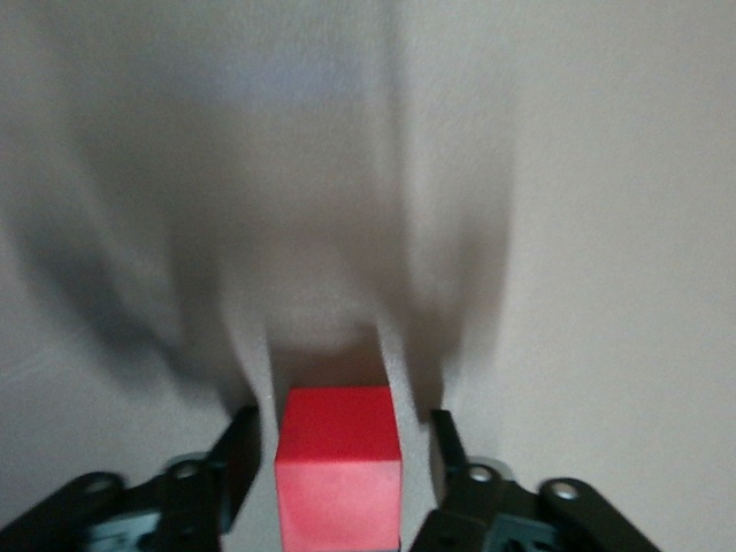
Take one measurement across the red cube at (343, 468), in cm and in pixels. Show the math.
Actual span ≈ 3.4 cm
Edge pixels: (275, 470), (400, 468)
Span in pixels = sqrt((400 - 275)^2 + (470 - 468)^2) = 125 px
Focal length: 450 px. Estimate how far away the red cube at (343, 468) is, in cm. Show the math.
Distance from the camera = focal length * actual span / span in pixels = 450 * 3.4 / 125 = 12.2 cm
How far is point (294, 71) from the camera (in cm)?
11.2
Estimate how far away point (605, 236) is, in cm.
13.3
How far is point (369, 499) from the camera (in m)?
0.124
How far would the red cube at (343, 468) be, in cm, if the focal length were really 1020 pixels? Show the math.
Distance from the camera = focal length * actual span / span in pixels = 1020 * 3.4 / 125 = 27.7 cm
